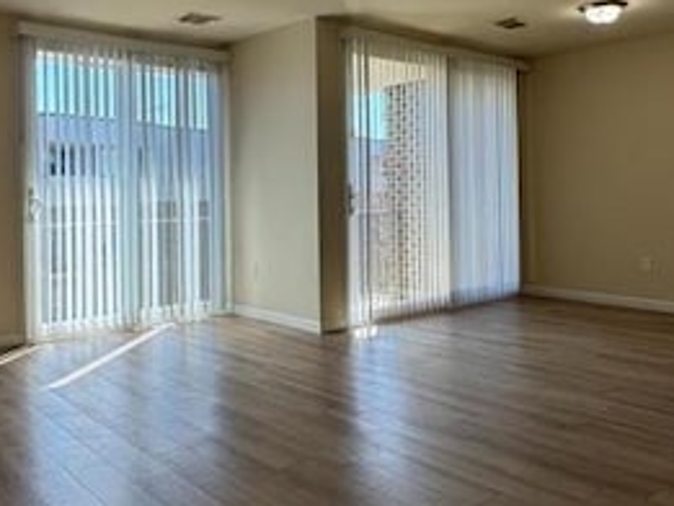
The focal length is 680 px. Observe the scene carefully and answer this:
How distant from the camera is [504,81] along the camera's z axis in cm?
671

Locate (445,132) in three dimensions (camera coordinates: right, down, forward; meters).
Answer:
(0.96, -1.11, 6.05)

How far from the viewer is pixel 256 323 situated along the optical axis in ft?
18.5

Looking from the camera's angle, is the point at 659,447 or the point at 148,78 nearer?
the point at 659,447

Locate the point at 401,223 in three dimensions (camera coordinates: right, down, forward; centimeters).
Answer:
(55, -29, 597)

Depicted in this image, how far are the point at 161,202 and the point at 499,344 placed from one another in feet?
9.34

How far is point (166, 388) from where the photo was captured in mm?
3818

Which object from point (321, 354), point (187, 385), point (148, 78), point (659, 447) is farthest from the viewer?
point (148, 78)

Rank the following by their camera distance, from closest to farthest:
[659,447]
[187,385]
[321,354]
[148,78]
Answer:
1. [659,447]
2. [187,385]
3. [321,354]
4. [148,78]

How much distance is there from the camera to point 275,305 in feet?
18.6

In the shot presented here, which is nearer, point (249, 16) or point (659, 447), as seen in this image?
point (659, 447)

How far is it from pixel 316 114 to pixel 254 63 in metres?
0.94

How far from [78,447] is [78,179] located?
269 centimetres

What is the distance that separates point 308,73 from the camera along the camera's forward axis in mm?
5137

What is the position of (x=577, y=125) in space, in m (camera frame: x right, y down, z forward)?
(2.33, -1.28, 6.64)

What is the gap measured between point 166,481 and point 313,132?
3.14m

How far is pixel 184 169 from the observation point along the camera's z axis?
5640 mm

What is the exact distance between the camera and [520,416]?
331cm

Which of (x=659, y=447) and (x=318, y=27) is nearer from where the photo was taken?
(x=659, y=447)

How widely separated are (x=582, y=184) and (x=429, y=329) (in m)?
2.44

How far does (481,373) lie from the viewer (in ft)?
13.5

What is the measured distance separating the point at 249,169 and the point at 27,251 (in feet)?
6.19

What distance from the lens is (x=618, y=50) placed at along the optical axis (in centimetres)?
624
